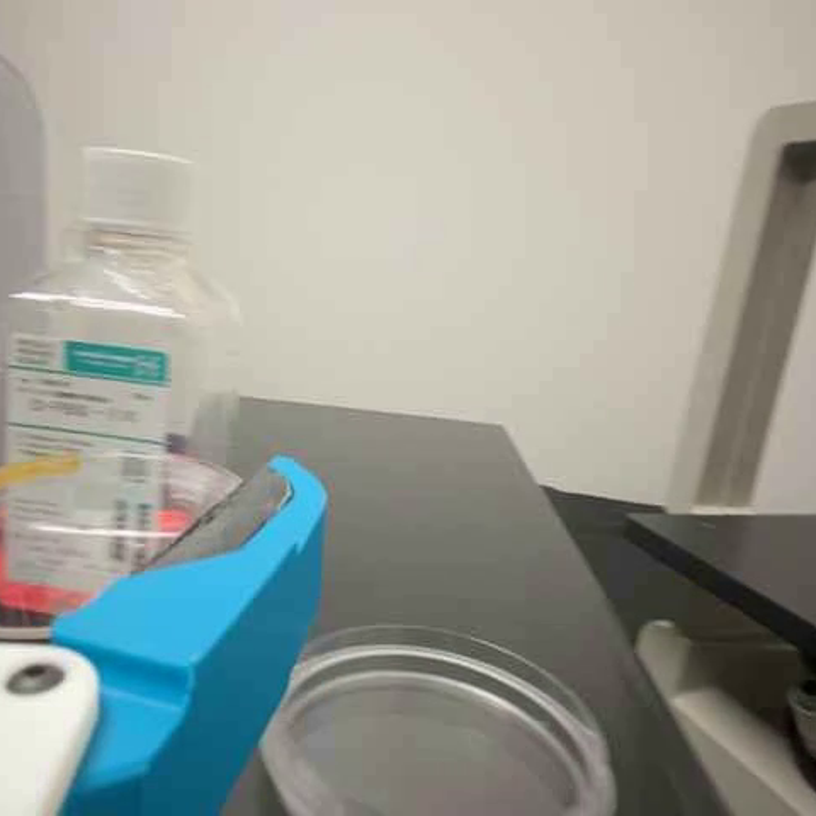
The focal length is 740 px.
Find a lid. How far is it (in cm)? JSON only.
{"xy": [135, 191], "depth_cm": 25.2}
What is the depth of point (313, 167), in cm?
100.4
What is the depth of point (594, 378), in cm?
103.1
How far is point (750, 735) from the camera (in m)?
0.349
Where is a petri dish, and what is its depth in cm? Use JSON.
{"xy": [400, 721], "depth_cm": 22.8}
